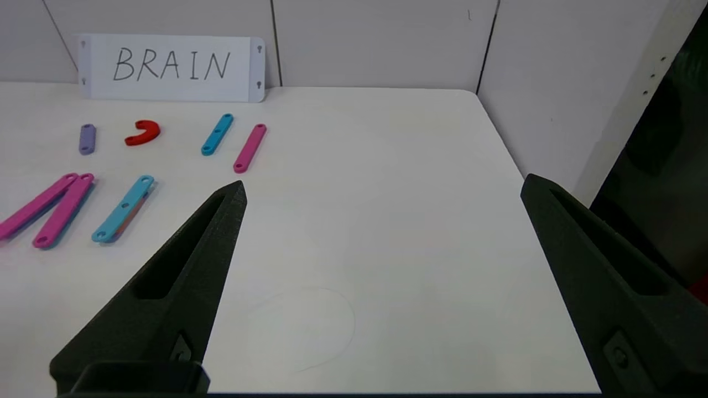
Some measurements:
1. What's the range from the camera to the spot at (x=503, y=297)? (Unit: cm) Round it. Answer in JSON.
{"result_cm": 36}
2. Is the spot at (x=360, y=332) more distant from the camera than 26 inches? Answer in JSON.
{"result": false}
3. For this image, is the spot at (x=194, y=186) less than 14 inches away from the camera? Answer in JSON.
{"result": false}
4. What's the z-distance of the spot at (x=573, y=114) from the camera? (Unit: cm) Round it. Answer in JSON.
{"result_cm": 40}
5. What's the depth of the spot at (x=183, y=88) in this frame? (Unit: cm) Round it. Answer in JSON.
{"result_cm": 67}
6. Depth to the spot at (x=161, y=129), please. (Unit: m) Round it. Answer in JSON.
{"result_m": 0.59}
